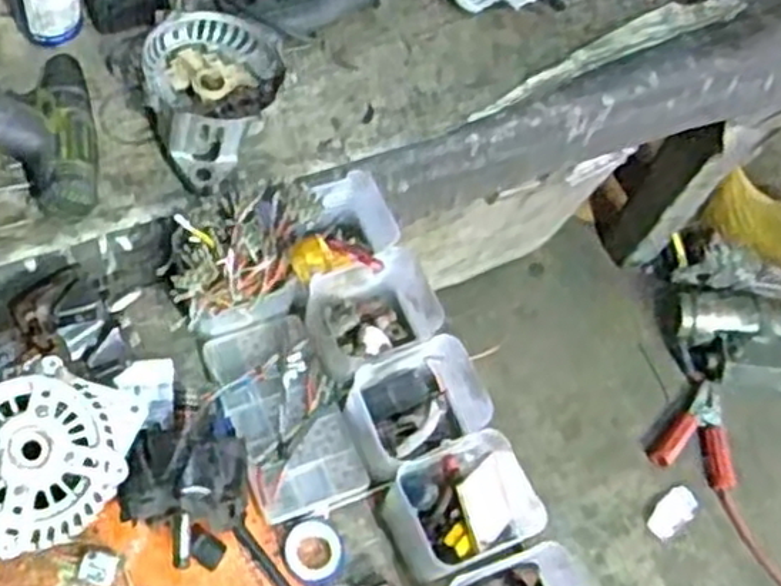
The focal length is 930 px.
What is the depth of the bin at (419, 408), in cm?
81.5
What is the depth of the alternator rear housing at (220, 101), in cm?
90.3
